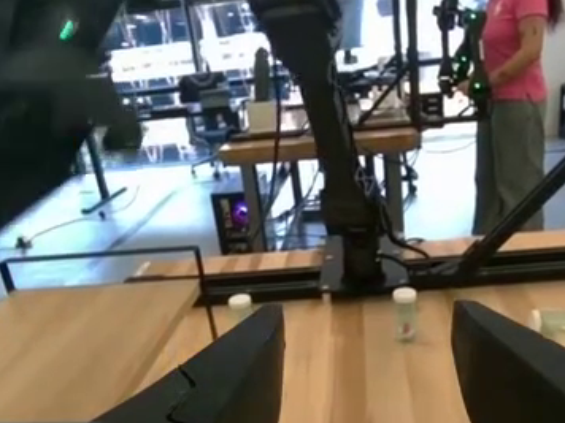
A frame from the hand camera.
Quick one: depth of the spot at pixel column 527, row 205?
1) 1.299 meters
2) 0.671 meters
2
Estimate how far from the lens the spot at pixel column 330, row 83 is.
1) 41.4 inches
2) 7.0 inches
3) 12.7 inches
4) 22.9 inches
4
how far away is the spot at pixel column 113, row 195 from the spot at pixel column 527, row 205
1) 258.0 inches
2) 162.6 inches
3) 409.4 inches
2
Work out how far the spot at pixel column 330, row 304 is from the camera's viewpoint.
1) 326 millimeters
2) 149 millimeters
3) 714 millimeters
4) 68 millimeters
3
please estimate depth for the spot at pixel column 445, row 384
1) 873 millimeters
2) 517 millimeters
2
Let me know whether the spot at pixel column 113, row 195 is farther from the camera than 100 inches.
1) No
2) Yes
2
